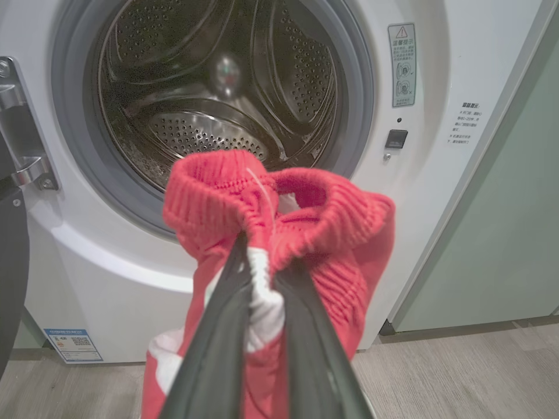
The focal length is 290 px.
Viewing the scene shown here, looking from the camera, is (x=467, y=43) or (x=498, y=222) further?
(x=498, y=222)

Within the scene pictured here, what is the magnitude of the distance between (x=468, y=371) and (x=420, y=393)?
0.450ft

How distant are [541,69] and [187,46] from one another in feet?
1.89

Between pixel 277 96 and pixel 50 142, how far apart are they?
0.46 m

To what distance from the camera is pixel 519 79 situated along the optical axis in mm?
299

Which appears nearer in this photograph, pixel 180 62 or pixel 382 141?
pixel 382 141

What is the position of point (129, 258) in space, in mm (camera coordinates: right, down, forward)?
(-211, 68, 399)

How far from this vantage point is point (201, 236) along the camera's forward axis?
4.12 inches

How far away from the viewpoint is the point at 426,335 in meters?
0.69

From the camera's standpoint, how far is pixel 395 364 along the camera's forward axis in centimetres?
62.2

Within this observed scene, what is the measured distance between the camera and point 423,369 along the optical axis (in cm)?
61.9

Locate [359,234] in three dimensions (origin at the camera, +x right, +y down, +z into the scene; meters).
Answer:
(0.026, 0.008, 0.097)

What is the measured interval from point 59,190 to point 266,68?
45.4cm

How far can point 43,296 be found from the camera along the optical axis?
40.5 cm

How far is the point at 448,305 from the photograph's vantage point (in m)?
0.56

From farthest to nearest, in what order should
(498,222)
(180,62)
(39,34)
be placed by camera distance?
(180,62)
(498,222)
(39,34)

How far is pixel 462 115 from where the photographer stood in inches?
12.19

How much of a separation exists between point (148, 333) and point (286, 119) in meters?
0.53

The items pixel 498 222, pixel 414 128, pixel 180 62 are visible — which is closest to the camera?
pixel 414 128

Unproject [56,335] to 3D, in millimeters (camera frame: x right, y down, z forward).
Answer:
(-376, 213, 467)

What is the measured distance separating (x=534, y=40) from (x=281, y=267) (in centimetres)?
37.1

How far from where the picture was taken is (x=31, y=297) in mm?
404
